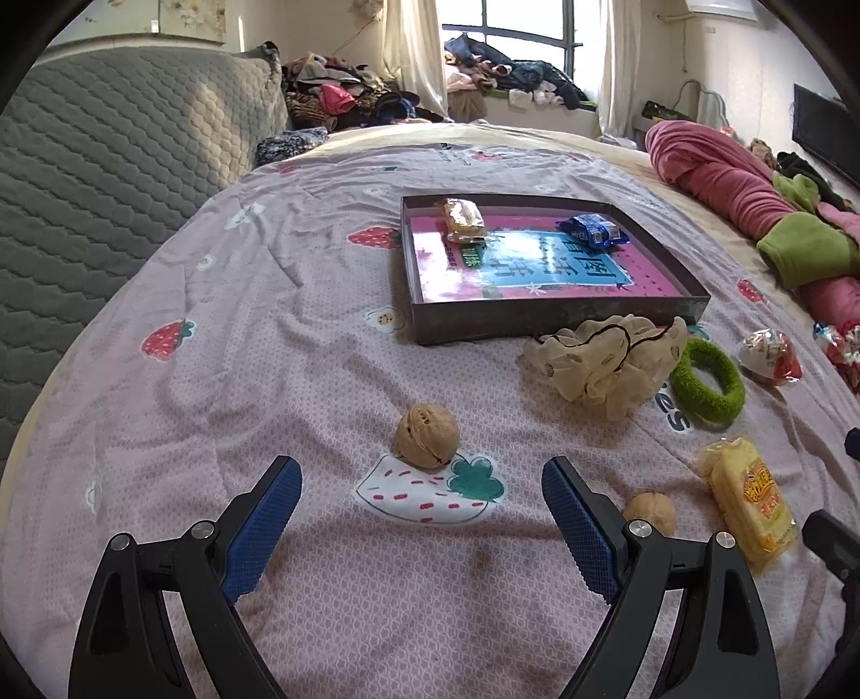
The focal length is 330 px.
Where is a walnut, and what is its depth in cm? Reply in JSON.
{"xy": [428, 436], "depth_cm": 16.5}
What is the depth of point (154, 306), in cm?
28.0
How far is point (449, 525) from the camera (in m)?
0.144
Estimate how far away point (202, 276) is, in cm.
31.9
